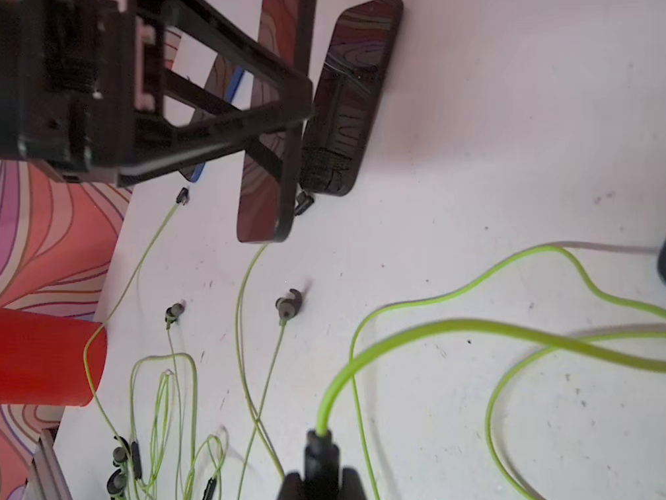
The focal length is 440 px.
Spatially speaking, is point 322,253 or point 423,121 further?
point 322,253

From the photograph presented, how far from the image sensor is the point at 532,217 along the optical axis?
0.753 ft

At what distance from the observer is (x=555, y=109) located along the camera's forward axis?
235 mm

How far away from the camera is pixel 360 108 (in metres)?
0.335

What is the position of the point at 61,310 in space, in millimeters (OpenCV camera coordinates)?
(-418, 86, 678)

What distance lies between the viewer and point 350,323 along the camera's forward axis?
0.983ft

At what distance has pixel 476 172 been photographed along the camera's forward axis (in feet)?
0.848

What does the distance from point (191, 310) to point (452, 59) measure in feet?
1.070

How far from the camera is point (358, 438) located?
0.272 meters

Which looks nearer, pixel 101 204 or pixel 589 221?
pixel 589 221

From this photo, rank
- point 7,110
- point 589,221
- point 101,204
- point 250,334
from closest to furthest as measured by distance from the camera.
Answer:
point 7,110 < point 589,221 < point 250,334 < point 101,204

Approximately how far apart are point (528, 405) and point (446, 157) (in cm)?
14.0

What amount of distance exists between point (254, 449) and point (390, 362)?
13.9 centimetres

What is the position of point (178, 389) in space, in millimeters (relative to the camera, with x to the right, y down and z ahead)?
(-149, 124, 428)

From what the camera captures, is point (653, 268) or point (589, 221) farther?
point (589, 221)

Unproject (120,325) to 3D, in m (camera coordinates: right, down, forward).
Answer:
(-0.277, 0.091, 0.576)

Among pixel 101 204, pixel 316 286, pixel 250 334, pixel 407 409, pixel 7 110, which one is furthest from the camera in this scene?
pixel 101 204

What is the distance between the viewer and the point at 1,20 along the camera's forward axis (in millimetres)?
157

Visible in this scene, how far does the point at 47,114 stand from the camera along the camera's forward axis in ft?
0.470

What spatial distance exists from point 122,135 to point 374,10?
26.8 centimetres

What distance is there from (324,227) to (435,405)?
0.151 m

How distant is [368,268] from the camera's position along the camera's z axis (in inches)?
11.79

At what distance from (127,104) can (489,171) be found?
0.622 ft
